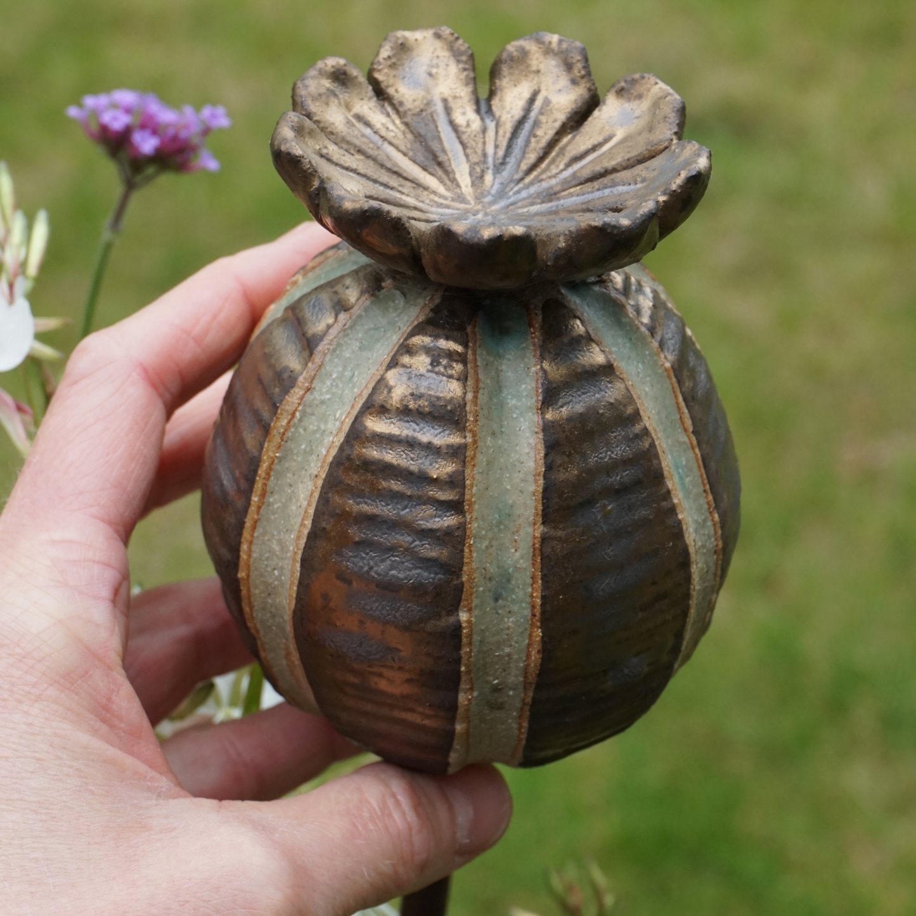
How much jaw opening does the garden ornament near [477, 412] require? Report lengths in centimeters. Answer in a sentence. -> Width-wise, the garden ornament near [477, 412] comes in at 10.4 cm.
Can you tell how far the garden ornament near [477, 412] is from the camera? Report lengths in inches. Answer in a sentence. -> In this image, the depth of the garden ornament near [477, 412] is roughly 14.8 in.
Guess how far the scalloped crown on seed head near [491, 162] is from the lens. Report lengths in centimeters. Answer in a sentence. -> The distance between the lens and the scalloped crown on seed head near [491, 162] is 40.2 cm.
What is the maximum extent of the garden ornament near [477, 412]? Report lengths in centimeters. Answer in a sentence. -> Judging from the image, the garden ornament near [477, 412] is about 15.1 cm long.
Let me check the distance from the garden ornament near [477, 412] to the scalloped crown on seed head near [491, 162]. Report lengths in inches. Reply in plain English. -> Straight-line distance, the garden ornament near [477, 412] to the scalloped crown on seed head near [491, 162]: 2.4 in.
